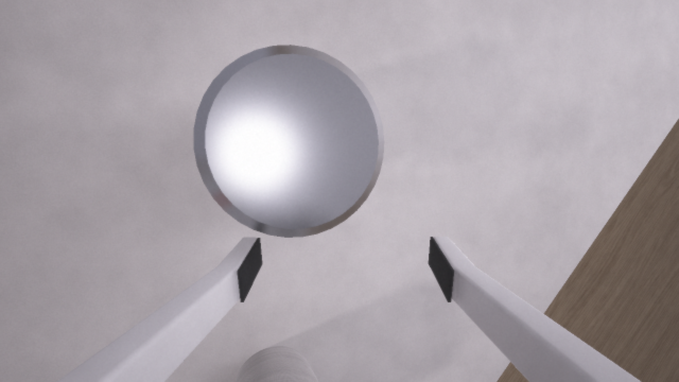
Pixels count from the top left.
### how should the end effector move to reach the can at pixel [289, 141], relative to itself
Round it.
Left: 1 in, up: 2 in, back: 1 in.

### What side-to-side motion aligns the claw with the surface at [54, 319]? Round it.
Left: 7 in.

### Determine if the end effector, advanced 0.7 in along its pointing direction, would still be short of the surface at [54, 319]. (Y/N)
Y.

